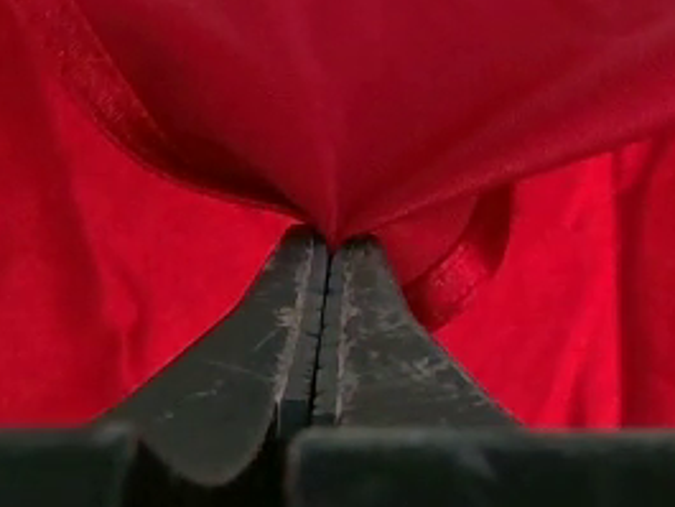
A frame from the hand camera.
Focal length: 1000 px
deeper of the surface at (70, 454) and the surface at (49, 393): surface at (49, 393)
sensor-to-surface at (604, 335) distance (m): 0.317
line length the surface at (604, 335) to the surface at (495, 355) (m): 0.039
the surface at (365, 340) distance to camera (m): 0.099
lens-to-surface at (630, 220) distance (m): 0.309
how much farther the surface at (495, 355) is than the surface at (199, 357) (m): 0.209
